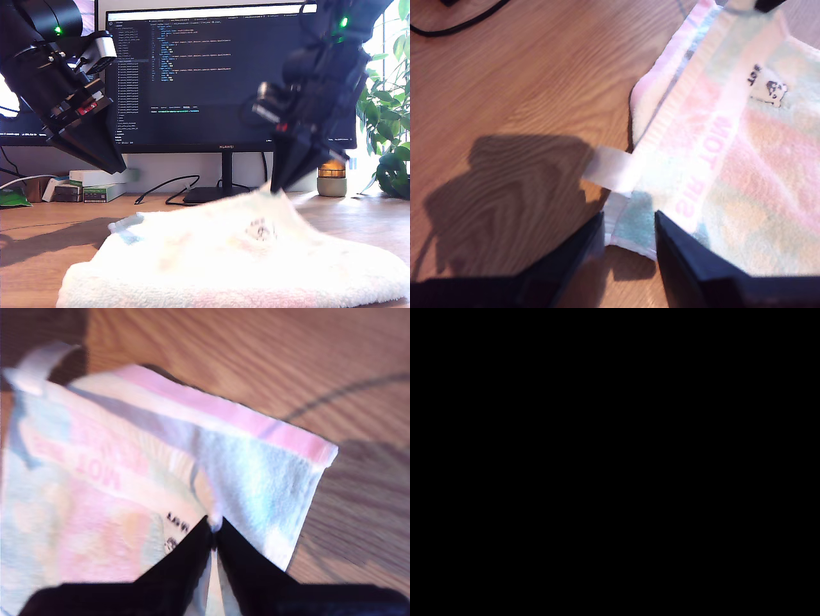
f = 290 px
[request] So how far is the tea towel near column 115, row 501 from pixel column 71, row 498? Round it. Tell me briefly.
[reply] 4 cm or so.
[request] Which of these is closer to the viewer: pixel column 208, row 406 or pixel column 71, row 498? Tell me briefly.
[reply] Pixel column 208, row 406, by the look of it.
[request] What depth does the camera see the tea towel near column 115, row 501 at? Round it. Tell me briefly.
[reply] Looks like 21 cm.
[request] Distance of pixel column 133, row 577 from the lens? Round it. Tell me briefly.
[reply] The depth is 21 cm.
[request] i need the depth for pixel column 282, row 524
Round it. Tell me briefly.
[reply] About 17 cm.
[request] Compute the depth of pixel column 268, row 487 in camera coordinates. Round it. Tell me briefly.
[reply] 17 cm, roughly.
